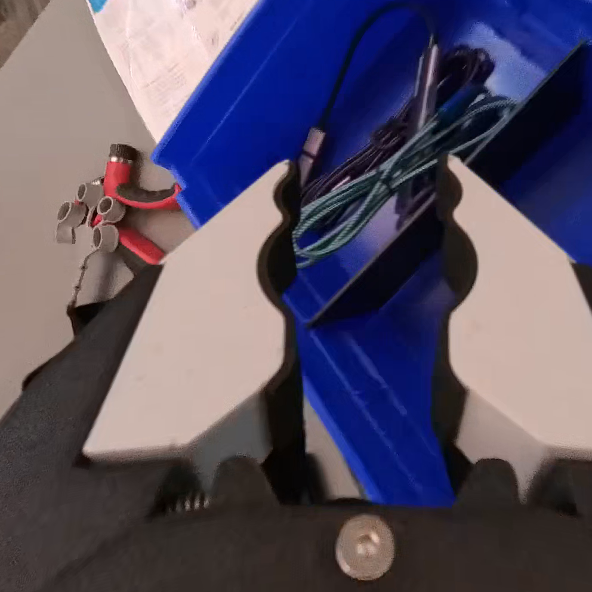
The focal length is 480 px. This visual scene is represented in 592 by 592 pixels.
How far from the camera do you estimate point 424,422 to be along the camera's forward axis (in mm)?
269

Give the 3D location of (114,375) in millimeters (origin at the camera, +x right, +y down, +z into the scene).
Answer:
(-26, 10, 79)

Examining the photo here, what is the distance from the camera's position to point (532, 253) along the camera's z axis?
0.292 feet

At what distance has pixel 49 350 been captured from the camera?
23.00 inches

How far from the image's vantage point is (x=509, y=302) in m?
0.080

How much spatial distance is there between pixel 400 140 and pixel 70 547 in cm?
28.3

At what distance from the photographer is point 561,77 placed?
196mm

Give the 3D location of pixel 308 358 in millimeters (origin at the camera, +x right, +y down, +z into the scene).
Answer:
(9, 29, 256)

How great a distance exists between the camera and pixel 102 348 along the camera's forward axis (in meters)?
0.084

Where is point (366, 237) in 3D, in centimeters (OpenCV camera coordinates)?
(5.1, -4.4, 32.7)

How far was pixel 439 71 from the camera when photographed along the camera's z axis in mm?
276

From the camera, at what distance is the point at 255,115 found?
309 millimetres

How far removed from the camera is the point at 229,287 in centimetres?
9.1
